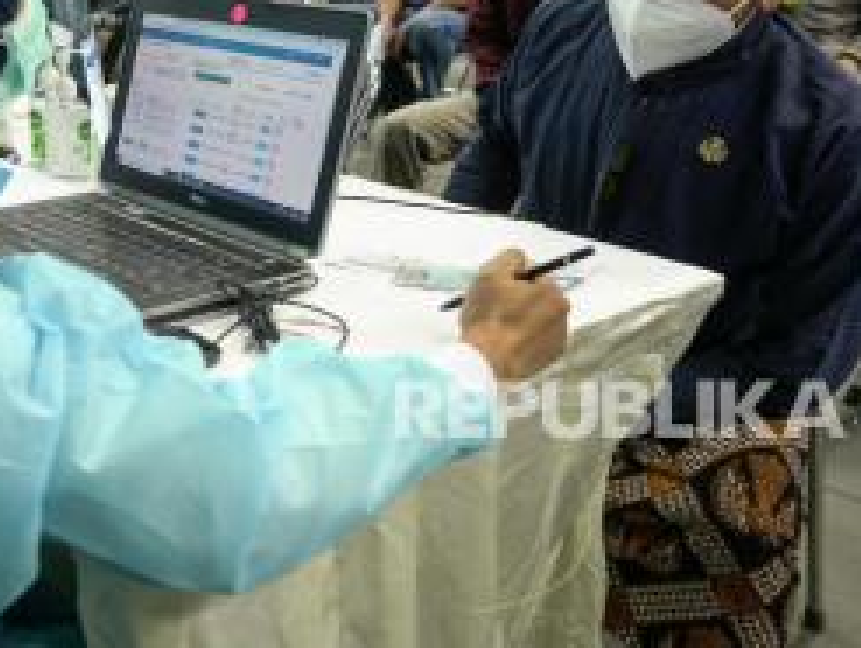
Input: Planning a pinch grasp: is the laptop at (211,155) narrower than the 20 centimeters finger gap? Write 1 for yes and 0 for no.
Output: 0
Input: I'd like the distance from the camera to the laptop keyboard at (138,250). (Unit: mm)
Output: About 1256 millimeters
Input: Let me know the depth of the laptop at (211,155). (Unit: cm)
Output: About 130.4 centimeters
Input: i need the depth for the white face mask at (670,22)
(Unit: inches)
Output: About 53.6 inches
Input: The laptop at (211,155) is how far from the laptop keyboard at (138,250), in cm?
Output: About 11.2 centimeters
